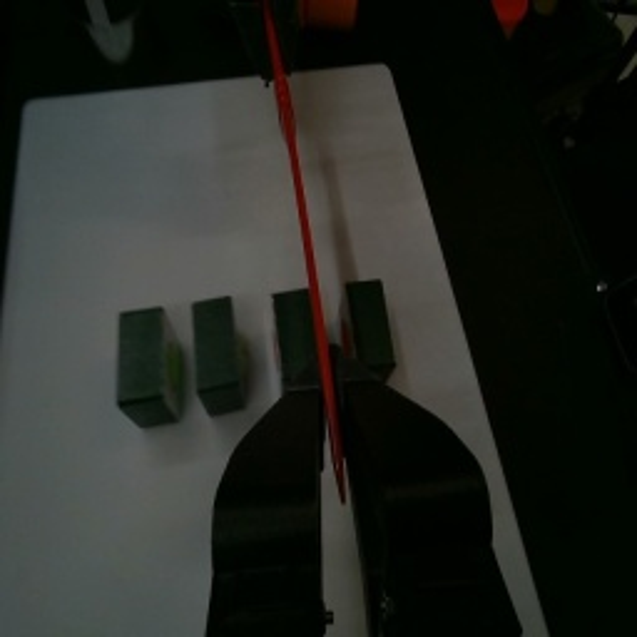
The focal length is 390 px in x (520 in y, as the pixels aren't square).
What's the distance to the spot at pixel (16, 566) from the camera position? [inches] 7.3 in
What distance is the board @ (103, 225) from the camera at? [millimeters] 244 mm
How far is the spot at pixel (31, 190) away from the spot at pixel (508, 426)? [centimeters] 31.6 cm
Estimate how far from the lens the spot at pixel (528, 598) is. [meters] 0.196 m
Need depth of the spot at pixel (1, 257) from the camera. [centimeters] 23.3 cm
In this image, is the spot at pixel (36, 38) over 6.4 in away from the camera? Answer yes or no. yes
